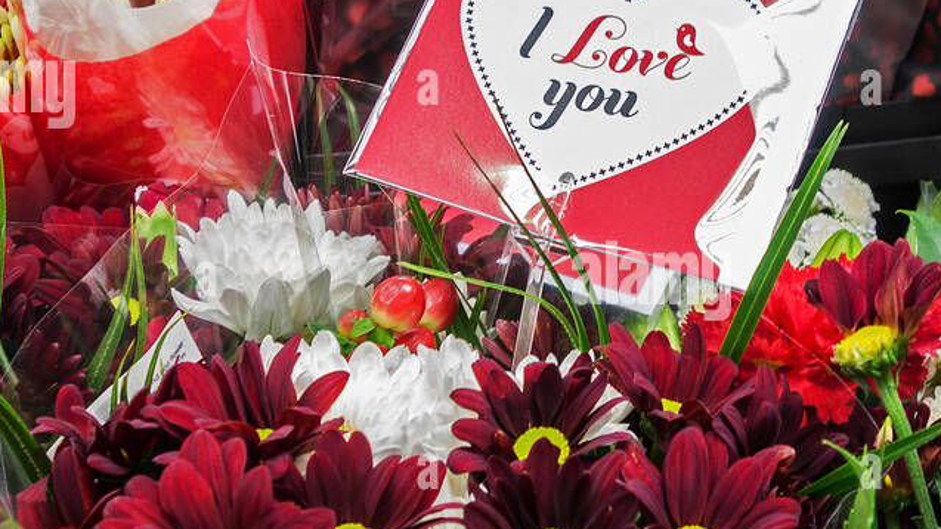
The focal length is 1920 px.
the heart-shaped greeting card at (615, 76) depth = 0.700 m
